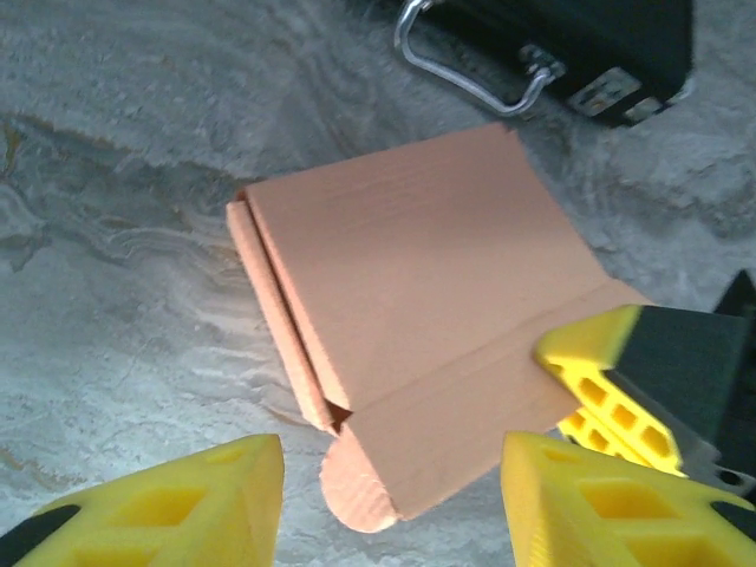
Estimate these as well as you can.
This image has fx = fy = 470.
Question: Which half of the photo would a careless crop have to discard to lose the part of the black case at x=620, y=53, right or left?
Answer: right

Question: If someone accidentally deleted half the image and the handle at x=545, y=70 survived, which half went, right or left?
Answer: left

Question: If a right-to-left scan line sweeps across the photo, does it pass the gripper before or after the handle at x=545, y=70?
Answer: after

